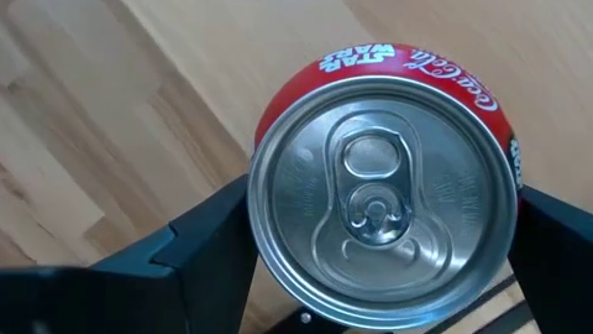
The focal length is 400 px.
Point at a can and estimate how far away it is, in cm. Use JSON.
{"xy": [386, 181], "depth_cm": 8.2}
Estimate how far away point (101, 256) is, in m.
0.38
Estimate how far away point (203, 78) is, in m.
0.21
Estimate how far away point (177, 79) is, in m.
0.35
